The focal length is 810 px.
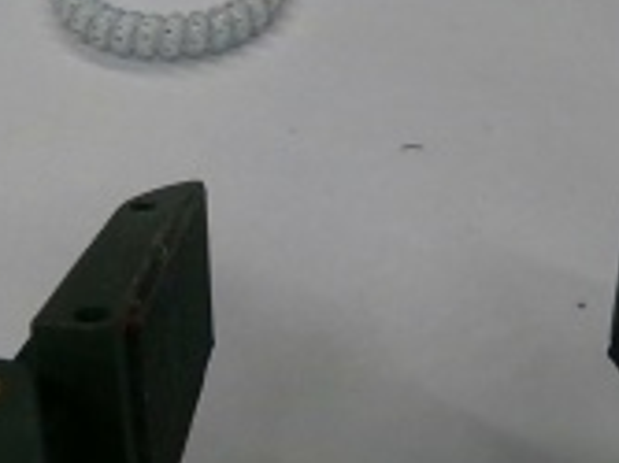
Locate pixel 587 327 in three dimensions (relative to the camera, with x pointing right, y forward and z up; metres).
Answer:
(0.045, 0.128, -0.015)

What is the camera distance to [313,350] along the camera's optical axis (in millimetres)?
124

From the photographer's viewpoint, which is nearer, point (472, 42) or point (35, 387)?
point (35, 387)

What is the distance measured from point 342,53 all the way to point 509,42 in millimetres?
36

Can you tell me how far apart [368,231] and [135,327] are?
73 mm

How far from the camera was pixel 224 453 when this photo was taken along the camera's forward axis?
11.4 centimetres

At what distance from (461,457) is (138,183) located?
72 mm

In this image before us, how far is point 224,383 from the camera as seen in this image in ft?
0.396

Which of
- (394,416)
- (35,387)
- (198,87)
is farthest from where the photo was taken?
(198,87)

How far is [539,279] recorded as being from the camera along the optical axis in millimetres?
133

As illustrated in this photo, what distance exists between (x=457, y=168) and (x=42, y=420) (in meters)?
0.100

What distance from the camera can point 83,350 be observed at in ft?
0.226

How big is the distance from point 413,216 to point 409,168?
0.011 metres

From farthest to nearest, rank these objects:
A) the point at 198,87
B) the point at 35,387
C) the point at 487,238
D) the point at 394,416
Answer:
the point at 198,87, the point at 487,238, the point at 394,416, the point at 35,387

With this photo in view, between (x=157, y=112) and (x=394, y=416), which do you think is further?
(x=157, y=112)

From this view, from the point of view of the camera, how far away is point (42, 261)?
0.134 metres

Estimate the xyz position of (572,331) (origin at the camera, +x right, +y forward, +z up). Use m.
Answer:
(0.042, 0.127, -0.016)

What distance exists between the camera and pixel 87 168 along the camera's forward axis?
0.481 ft

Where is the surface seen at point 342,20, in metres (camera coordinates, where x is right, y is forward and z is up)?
(0.008, 0.174, 0.046)

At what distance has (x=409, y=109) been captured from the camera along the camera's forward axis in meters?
0.158

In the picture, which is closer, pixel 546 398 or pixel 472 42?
pixel 546 398

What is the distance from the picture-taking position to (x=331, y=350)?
0.408 ft
